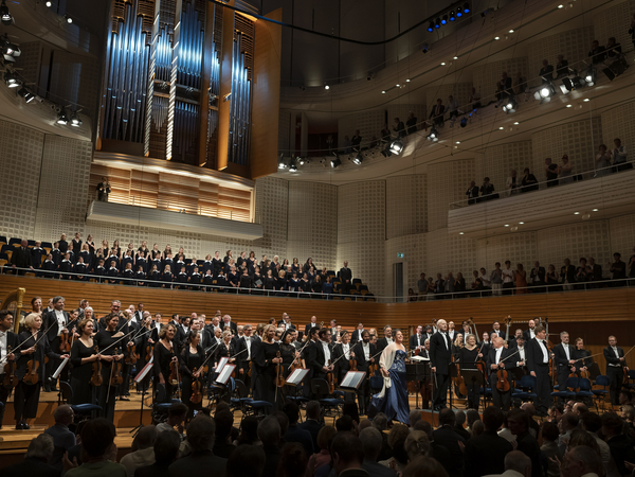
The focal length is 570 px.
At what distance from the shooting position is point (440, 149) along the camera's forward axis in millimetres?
19659

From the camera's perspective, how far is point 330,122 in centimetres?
2453

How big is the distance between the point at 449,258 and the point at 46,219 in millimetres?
13622

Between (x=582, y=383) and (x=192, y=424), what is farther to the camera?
(x=582, y=383)

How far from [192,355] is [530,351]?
654 cm

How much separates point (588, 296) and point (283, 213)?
11.6 m

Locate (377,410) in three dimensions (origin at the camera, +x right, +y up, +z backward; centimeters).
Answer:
(99, -285, -954)

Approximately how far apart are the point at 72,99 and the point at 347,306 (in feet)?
38.0

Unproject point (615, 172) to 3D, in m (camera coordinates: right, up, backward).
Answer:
(7.90, 1.76, -15.47)

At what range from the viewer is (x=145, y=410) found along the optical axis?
26.8 feet

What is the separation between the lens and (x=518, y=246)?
19062 mm

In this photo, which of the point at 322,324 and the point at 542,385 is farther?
the point at 322,324

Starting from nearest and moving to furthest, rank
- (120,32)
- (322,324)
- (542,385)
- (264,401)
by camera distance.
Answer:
(264,401), (542,385), (322,324), (120,32)

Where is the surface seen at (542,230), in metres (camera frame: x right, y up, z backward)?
(7.18, 0.25, -18.57)

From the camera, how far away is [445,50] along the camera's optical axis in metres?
19.4

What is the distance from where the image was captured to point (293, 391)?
31.0ft

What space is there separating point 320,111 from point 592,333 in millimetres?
13325

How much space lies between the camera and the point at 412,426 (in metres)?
4.94

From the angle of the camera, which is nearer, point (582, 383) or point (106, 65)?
point (582, 383)

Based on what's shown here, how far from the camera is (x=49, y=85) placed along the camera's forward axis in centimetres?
1871

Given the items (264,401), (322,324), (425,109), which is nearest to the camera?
(264,401)

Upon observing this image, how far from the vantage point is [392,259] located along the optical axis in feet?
72.8

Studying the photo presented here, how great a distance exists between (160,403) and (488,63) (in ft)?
55.6
